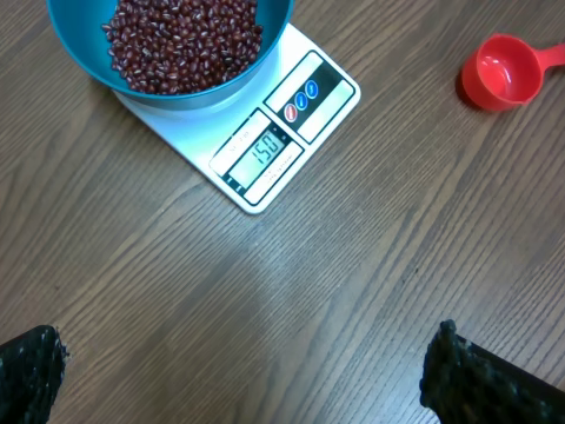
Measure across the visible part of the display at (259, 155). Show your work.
Physical size ≈ 5.2 cm
Endpoints: (236, 182), (276, 137)
Apparent size = √((276 − 236)² + (182 − 137)²) = 60 px
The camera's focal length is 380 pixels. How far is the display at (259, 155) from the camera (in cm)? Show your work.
Depth = focal length × physical size / apparent size = 380 × 5.2 / 60 = 32.9 cm
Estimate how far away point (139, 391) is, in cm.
31.9
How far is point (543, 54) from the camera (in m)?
0.339
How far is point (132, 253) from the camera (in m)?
0.334
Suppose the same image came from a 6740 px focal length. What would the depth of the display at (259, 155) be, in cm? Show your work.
Depth = focal length × physical size / apparent size = 6740 × 5.2 / 60 = 584.1 cm
